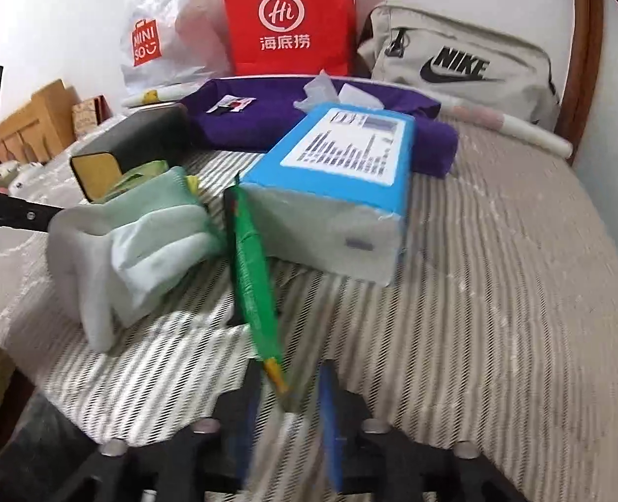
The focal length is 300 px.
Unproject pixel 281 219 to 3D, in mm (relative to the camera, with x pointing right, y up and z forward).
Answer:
(-15, 18, 169)

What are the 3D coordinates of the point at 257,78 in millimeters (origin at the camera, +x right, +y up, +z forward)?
(-81, 298, 453)

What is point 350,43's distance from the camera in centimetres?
46.3

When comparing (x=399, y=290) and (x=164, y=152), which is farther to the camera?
(x=164, y=152)

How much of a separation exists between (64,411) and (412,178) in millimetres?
334

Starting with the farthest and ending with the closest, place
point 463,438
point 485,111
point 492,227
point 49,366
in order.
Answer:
point 485,111 > point 492,227 > point 49,366 > point 463,438

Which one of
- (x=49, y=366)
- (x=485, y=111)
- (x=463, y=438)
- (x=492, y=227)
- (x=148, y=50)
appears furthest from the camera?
(x=148, y=50)

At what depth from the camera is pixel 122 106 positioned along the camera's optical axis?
0.548 meters

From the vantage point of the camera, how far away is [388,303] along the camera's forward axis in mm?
174

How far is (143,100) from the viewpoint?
0.525 m

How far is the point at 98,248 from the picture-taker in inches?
5.69

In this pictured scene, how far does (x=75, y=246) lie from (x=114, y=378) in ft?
0.271

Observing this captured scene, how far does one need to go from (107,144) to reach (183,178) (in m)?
0.125

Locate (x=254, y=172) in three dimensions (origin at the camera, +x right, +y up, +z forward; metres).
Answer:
(-0.030, 0.045, 0.167)

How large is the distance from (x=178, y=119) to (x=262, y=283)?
0.844ft

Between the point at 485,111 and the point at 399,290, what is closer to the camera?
the point at 399,290

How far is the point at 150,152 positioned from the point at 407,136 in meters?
0.231

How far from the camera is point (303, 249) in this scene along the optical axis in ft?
0.592

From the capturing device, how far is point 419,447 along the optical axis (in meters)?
0.068

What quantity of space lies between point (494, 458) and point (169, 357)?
18.6 centimetres

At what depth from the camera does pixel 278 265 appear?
19.6 centimetres

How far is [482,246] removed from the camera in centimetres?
21.1

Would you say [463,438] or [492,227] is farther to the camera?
[492,227]
